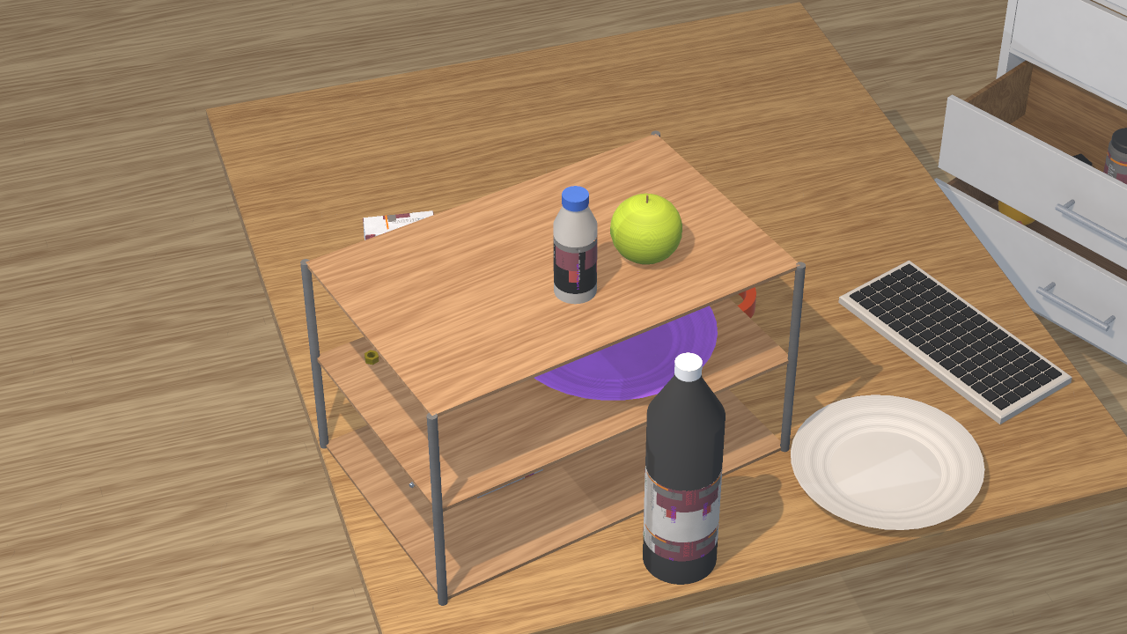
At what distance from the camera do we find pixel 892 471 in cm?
266.0

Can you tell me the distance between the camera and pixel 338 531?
355.9 centimetres

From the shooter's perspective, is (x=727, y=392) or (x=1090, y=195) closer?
(x=727, y=392)

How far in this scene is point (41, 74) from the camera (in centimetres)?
458.1

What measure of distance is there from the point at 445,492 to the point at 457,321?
0.634ft

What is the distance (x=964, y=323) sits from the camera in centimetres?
285.3

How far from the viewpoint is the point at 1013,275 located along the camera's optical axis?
369.0 centimetres

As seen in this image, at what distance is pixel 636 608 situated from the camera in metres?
2.502

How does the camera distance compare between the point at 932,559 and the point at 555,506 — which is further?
the point at 932,559

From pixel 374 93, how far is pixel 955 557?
1.204 metres

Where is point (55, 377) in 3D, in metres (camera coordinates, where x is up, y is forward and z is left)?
(-0.108, 3.850, 0.910)

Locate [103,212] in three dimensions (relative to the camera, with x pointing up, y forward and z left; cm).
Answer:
(20.4, 421.5, 90.1)

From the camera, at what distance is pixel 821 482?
263.8 centimetres

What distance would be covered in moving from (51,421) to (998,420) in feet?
5.845

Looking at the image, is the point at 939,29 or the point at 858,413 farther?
the point at 939,29

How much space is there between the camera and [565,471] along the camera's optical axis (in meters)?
2.661

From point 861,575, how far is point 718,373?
101.2 cm
